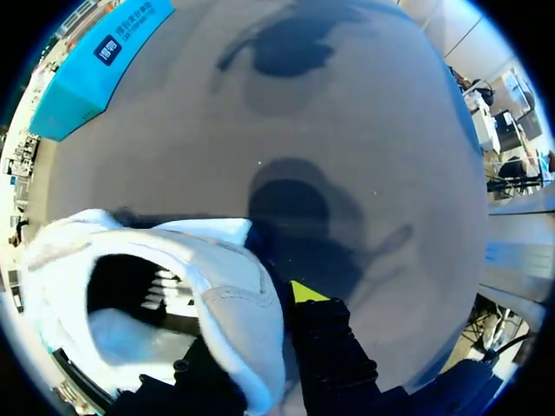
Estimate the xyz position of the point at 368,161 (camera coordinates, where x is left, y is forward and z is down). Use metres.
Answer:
(-0.086, 0.151, -0.047)

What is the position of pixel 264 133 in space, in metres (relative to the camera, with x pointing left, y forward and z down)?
(0.010, 0.156, -0.072)

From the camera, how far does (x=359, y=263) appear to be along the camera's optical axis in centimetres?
14.8

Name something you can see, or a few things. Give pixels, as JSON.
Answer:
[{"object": "shoe", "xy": [226, 303]}]

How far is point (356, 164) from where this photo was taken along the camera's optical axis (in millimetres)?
151

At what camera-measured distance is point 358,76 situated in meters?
0.15

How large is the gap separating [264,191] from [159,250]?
10.0 centimetres

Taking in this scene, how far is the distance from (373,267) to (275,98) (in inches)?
7.37

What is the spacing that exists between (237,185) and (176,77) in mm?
181

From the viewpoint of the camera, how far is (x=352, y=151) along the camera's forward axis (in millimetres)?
152

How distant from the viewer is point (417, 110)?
15.0cm

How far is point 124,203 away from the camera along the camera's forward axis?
0.523 ft

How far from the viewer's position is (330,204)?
0.15 metres

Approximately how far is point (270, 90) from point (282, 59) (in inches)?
2.20

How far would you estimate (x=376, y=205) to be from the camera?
0.489ft
